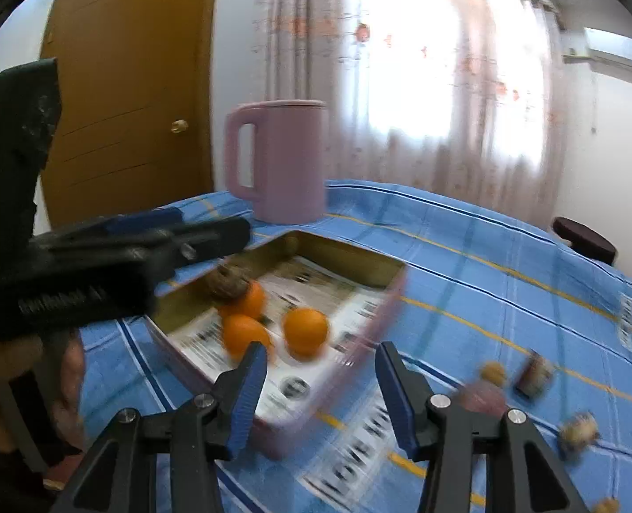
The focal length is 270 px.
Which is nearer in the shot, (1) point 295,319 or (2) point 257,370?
(2) point 257,370

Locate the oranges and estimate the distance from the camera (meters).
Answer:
(304, 325), 0.194 meters

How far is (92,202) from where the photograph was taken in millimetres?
749

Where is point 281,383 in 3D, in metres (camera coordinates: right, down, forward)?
(-0.025, 0.091, 0.179)

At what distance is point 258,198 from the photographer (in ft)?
1.497

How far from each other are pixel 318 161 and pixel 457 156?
1121 millimetres

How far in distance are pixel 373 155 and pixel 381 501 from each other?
1.202 metres

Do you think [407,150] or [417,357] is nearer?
[417,357]

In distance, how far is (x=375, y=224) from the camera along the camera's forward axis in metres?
0.454

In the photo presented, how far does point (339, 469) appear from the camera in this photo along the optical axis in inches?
4.74

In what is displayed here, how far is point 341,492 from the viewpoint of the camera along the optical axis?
0.107 metres

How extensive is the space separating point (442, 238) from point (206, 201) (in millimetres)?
428

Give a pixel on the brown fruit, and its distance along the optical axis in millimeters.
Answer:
(227, 280), 201 millimeters

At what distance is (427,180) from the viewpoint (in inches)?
49.91

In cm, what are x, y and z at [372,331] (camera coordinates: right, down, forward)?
(4.3, 5.6, 19.6)

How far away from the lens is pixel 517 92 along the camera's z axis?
1158 millimetres

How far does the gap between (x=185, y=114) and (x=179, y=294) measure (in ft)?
3.220

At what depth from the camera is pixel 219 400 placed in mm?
72

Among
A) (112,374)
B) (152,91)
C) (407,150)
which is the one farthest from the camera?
(407,150)
